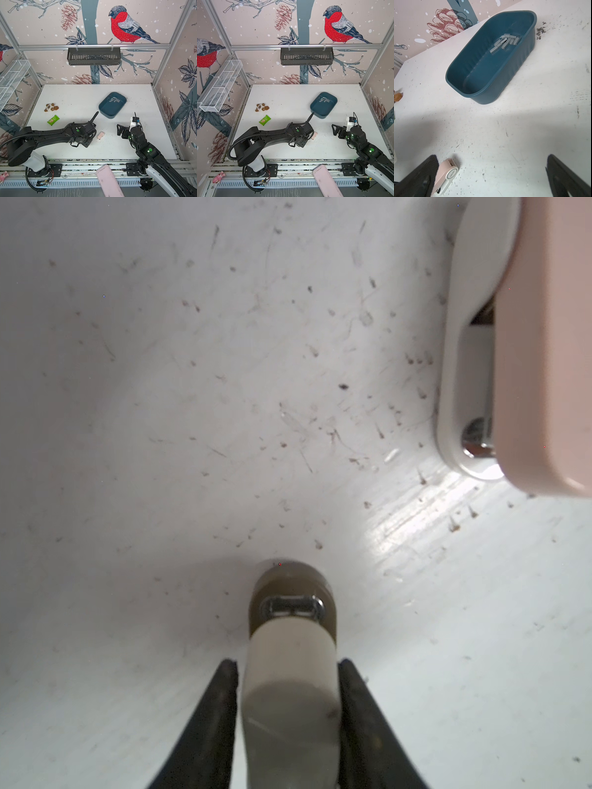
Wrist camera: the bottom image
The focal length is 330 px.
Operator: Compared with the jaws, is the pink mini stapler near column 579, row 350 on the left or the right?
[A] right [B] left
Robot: A
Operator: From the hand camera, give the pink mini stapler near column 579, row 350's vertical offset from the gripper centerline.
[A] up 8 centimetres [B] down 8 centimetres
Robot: A
